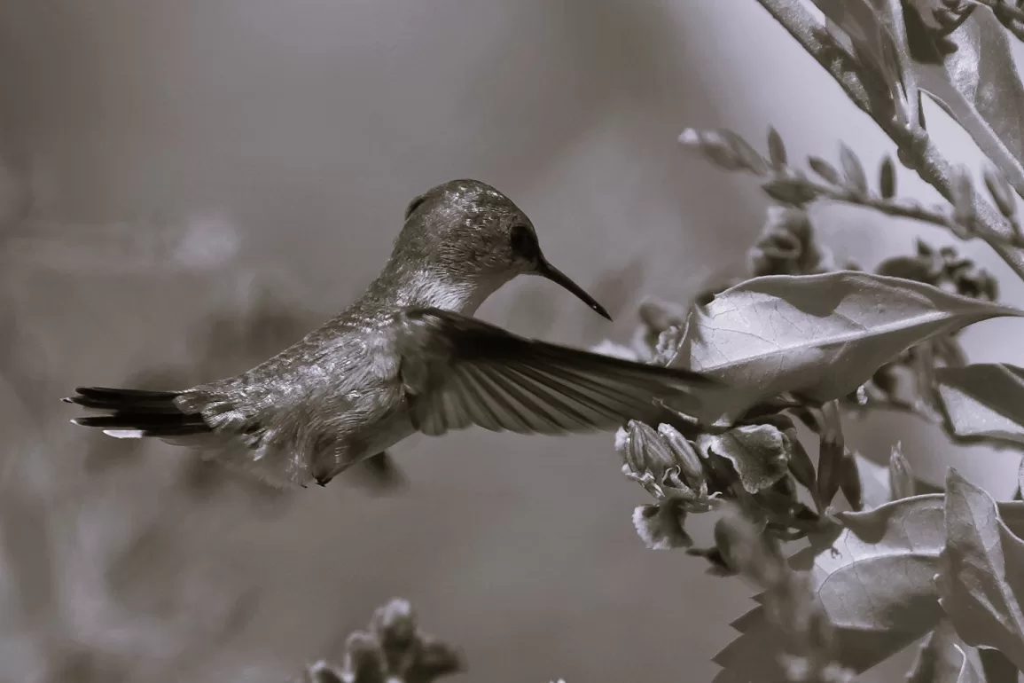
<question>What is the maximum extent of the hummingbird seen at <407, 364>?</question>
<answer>9.5 cm</answer>
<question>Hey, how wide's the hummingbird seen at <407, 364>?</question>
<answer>4.0 cm</answer>
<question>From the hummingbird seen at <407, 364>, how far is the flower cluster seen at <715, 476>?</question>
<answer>5.1 cm</answer>
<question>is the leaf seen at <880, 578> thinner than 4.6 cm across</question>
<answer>Yes</answer>
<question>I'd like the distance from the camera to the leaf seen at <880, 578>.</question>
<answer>13.9 cm</answer>
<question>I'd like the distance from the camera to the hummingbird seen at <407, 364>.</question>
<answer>17.0 cm</answer>
